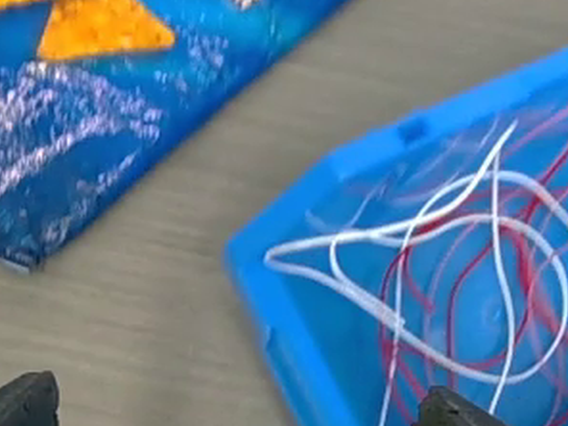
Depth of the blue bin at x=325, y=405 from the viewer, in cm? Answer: Around 28.5 centimeters
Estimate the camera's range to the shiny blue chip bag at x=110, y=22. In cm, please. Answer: Around 35.2 centimeters
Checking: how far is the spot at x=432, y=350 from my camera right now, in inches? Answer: Around 13.7 inches
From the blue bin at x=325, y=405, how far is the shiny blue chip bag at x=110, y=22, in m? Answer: Around 0.199 meters
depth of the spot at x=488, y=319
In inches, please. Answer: Around 14.1 inches
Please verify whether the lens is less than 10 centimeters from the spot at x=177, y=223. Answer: No
